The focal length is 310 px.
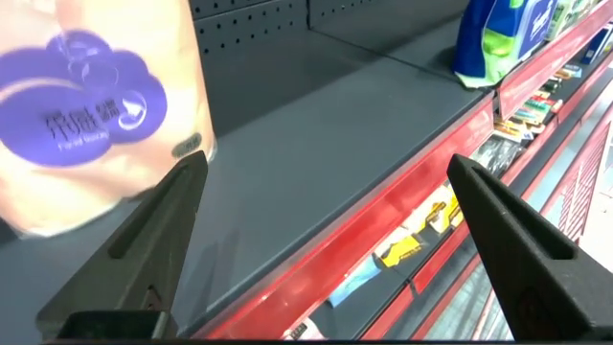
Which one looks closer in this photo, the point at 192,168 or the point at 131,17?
the point at 192,168

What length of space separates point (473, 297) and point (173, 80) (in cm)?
109.6

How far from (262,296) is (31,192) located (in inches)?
5.61

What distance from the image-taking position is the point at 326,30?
461 millimetres

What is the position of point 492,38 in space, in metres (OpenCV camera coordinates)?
(0.190, -0.140, 0.315)

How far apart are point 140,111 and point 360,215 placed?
0.511 ft

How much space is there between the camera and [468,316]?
3.117 feet

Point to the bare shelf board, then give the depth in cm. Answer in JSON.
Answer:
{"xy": [316, 144], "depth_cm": 26.7}

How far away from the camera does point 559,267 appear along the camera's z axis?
0.248ft

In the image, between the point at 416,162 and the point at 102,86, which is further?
the point at 416,162

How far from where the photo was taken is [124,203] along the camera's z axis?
0.222m

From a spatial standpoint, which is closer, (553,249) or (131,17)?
(553,249)

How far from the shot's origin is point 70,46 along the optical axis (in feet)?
0.482

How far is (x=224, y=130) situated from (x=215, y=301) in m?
0.160

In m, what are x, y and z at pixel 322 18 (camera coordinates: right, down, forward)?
(0.025, -0.232, 0.459)

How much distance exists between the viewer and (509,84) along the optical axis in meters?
0.340

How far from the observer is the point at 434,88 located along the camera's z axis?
32.6cm

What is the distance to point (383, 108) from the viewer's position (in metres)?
0.301

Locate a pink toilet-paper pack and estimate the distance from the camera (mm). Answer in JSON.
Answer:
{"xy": [96, 114], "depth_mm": 168}
